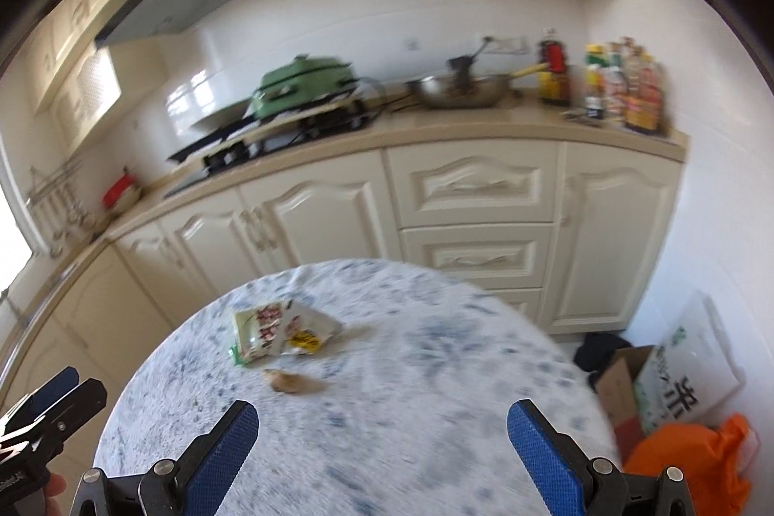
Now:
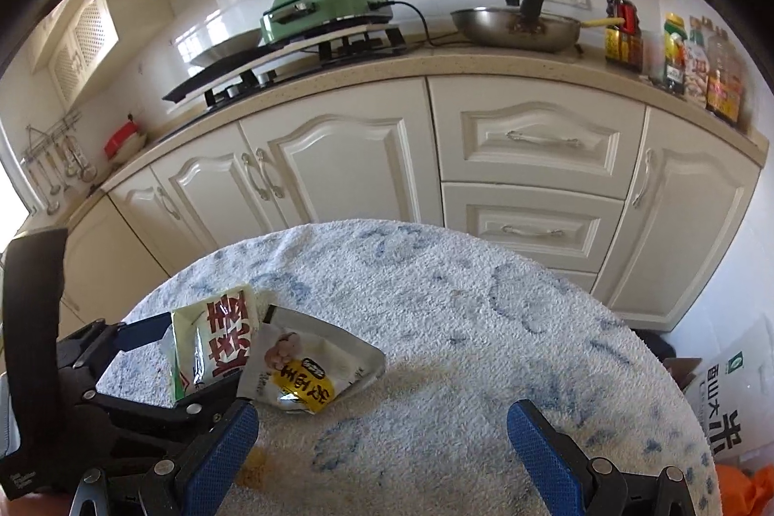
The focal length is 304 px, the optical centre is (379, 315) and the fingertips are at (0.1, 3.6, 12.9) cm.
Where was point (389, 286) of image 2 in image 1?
[369, 309]
